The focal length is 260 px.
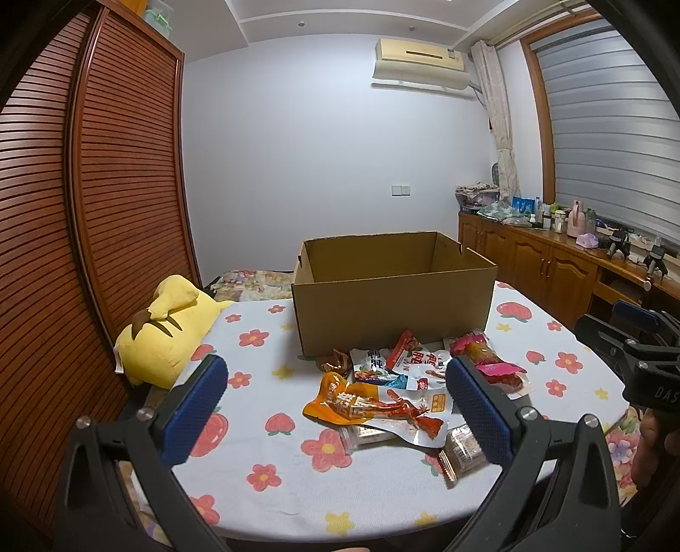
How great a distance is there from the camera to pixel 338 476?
0.202m

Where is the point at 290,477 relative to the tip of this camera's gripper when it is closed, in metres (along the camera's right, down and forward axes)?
(-0.047, 0.158, 0.070)

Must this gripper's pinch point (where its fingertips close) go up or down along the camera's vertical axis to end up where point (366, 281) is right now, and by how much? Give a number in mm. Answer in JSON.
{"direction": "up", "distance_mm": 35}

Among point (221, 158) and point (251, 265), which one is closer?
point (221, 158)

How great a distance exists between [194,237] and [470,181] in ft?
8.743

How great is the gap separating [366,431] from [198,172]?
2.396 meters

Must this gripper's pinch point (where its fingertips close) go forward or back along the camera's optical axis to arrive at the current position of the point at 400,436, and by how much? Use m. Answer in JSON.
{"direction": "forward", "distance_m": 0.100}

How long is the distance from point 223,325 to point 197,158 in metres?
2.090

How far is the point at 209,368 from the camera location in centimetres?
9.3

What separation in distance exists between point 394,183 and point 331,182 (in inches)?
21.54

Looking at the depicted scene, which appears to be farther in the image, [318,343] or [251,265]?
[251,265]

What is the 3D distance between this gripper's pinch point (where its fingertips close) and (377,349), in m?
0.270

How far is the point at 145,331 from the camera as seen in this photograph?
1.667 ft

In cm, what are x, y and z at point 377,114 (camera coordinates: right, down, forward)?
(33.3, -144.0, 188.6)

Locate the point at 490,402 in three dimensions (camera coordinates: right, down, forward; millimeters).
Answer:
(52, 42, 72)

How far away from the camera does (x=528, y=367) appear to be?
11.79 inches

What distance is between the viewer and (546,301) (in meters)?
1.225

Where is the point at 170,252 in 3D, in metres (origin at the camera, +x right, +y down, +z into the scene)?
(-0.770, -0.135, 1.010)

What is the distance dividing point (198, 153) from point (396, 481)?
2.494 meters

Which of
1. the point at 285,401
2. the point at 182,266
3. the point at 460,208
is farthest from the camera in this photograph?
the point at 460,208

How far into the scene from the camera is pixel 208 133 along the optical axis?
71.05 inches

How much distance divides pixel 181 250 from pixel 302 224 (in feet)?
4.018

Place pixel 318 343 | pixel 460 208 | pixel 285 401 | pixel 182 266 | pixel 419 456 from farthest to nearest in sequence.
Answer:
1. pixel 460 208
2. pixel 182 266
3. pixel 318 343
4. pixel 285 401
5. pixel 419 456

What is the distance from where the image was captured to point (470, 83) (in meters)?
1.689

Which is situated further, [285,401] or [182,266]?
[182,266]

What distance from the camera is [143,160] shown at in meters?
0.753

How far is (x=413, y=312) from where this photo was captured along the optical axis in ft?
1.186
